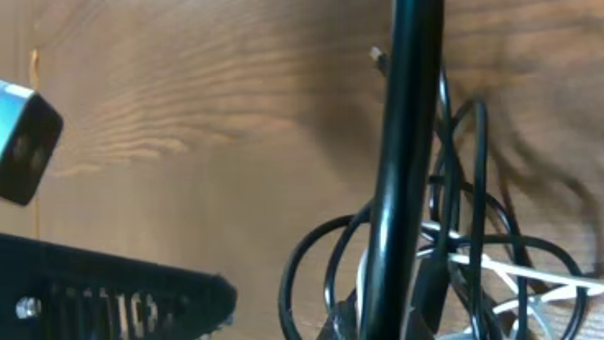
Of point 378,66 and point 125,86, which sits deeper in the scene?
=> Point 125,86.
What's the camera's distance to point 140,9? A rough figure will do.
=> 60 cm.
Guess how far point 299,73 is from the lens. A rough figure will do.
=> 38 cm.
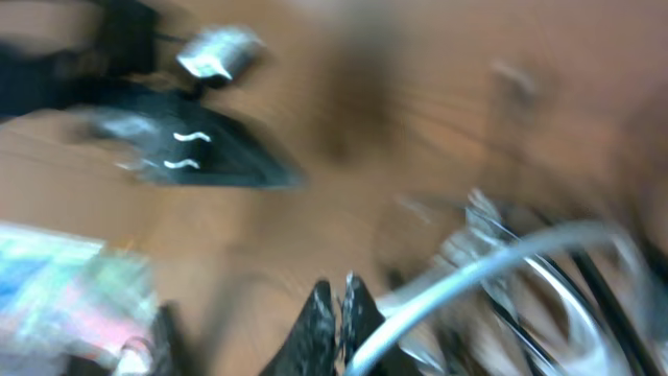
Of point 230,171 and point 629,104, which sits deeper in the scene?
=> Point 230,171.
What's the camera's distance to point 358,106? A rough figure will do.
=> 36 cm.
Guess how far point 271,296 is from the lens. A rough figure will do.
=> 38 cm.
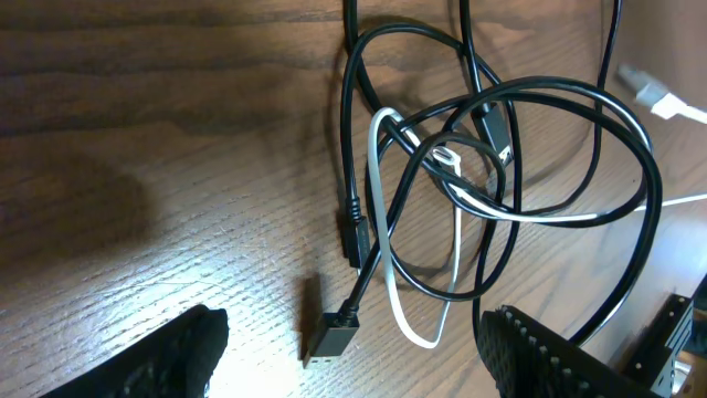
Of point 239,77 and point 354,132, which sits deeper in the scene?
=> Point 354,132.
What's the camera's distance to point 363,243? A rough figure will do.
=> 16 cm.
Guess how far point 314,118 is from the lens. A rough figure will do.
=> 14 cm.
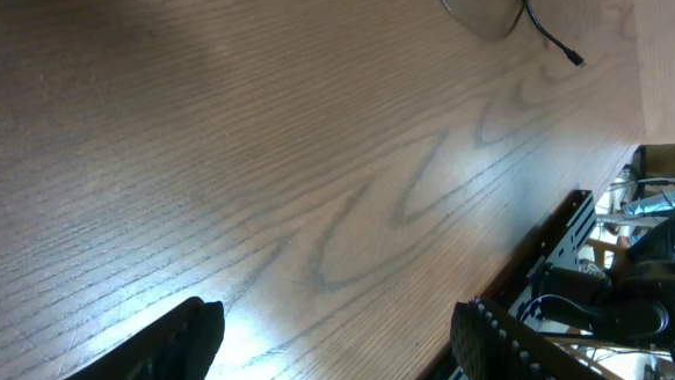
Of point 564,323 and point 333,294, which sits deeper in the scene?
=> Point 564,323.
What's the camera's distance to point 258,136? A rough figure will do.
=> 24 cm.
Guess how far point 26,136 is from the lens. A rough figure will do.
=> 17 cm.
